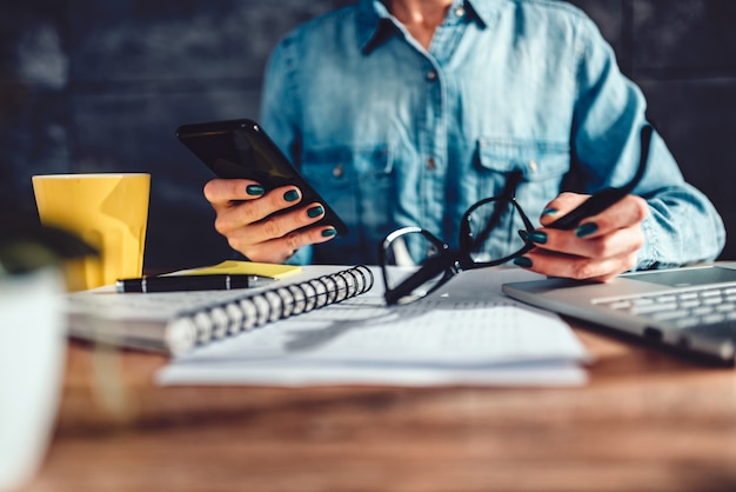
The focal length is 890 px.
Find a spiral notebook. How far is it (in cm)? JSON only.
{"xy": [205, 310], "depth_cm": 49.6}
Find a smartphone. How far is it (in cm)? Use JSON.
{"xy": [251, 160], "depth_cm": 68.4}
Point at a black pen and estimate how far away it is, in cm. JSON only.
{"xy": [191, 283], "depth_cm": 59.4}
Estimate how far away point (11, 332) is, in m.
0.381
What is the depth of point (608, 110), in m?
0.957
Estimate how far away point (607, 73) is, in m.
0.976
